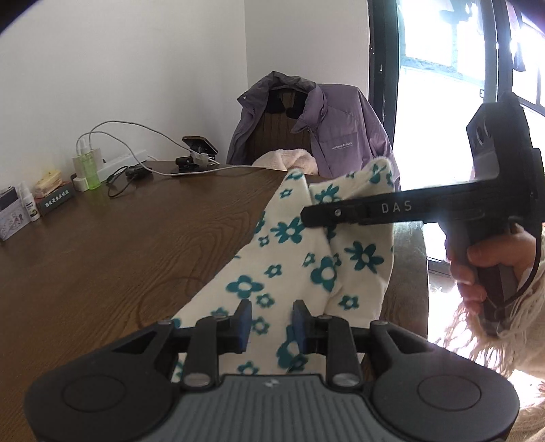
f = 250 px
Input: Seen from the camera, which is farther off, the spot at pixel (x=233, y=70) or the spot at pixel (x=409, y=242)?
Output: The spot at pixel (x=233, y=70).
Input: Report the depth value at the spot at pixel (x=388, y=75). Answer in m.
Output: 0.829 m.
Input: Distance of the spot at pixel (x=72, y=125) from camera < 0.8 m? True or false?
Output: True.
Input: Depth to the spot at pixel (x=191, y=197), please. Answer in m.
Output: 0.383 m.
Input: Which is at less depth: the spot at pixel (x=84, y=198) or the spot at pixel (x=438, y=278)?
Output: The spot at pixel (x=84, y=198).
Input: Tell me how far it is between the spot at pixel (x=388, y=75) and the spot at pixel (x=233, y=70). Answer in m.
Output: 0.698 m.
